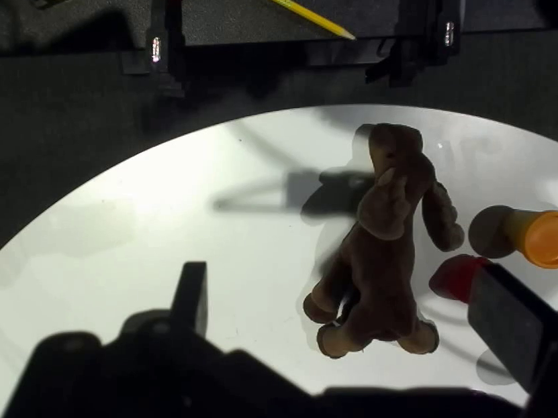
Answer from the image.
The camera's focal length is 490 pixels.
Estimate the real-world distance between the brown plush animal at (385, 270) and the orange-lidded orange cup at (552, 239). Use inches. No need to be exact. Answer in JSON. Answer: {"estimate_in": 6}
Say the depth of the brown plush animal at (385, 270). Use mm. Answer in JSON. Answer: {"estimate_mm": 414}
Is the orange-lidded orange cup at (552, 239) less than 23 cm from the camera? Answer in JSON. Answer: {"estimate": false}
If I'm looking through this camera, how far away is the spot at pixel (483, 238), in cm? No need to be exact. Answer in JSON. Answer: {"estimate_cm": 49}
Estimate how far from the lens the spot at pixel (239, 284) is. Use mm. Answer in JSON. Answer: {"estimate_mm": 478}
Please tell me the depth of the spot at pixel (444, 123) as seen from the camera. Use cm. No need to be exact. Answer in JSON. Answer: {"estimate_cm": 47}
